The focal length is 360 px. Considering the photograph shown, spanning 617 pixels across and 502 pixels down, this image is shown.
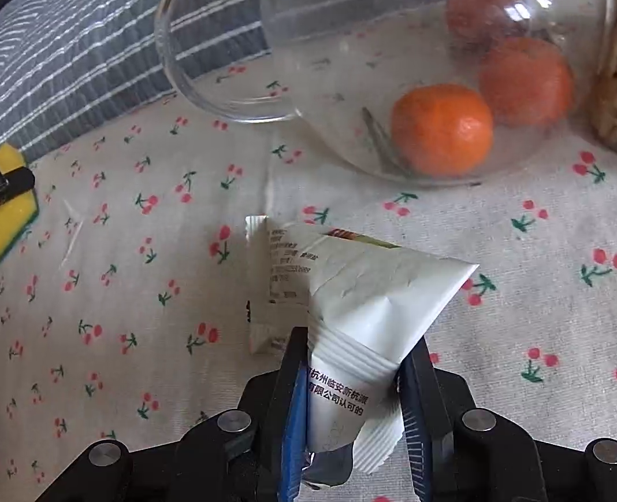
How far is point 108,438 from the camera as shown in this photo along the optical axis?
0.170 metres

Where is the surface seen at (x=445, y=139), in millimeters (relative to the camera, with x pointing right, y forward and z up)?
(45, 133, 37)

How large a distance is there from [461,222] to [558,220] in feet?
0.120

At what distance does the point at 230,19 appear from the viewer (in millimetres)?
225

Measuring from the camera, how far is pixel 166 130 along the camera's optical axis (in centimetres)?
23.2

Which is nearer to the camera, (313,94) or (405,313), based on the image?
(405,313)

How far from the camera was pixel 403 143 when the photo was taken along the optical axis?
14.1 centimetres

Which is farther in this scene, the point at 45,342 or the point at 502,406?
the point at 45,342

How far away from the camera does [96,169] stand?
249mm

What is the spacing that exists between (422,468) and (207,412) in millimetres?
102

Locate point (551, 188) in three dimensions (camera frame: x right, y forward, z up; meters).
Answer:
(0.090, 0.139, 0.023)

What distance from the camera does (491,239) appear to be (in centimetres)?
14.0

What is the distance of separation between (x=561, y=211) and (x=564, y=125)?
0.133ft

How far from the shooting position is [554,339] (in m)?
0.119

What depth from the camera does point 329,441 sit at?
0.107 metres

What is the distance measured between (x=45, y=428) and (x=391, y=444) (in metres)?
0.187

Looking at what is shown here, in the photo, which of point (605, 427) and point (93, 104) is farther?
point (93, 104)

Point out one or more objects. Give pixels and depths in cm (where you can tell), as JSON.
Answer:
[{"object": "glass teapot", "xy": [413, 25]}, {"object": "crumpled white snack wrapper", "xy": [361, 296], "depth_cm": 10.6}, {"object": "sponge", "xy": [3, 216], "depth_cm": 24.3}]
